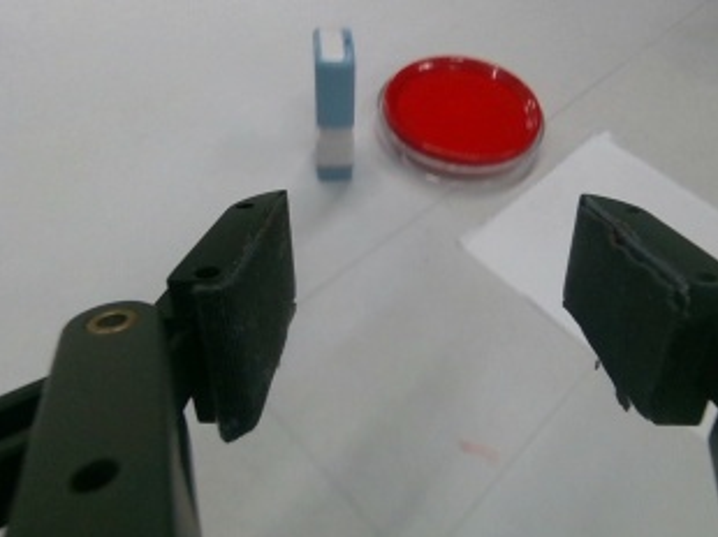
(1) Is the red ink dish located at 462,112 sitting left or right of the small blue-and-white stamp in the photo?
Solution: Right
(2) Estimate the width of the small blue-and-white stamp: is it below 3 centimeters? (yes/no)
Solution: Yes
